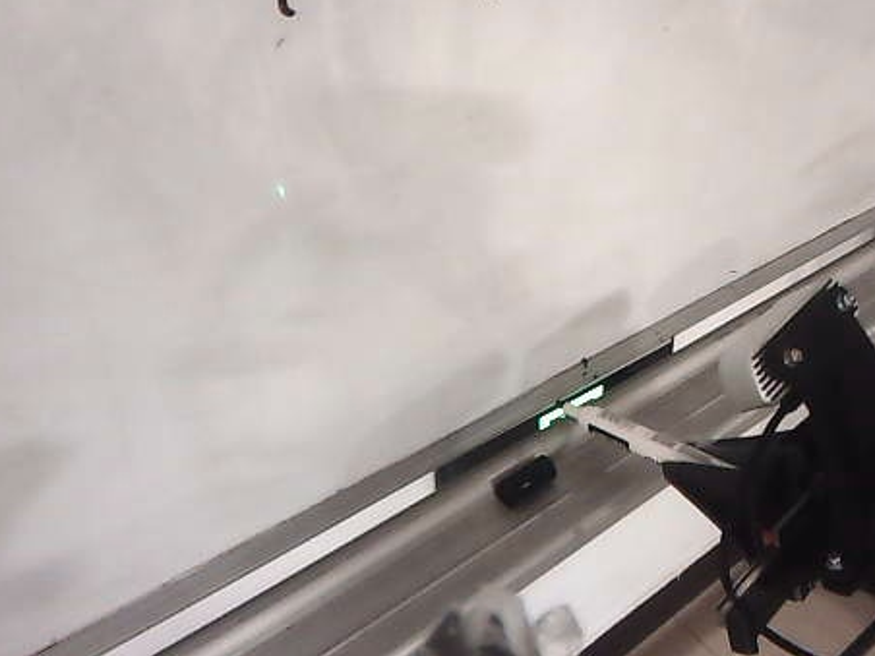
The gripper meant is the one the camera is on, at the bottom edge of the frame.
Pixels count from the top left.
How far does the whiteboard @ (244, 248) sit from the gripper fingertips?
25.0cm.

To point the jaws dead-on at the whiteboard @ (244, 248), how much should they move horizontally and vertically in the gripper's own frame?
Left: 10.3cm, then down: 6.2cm.

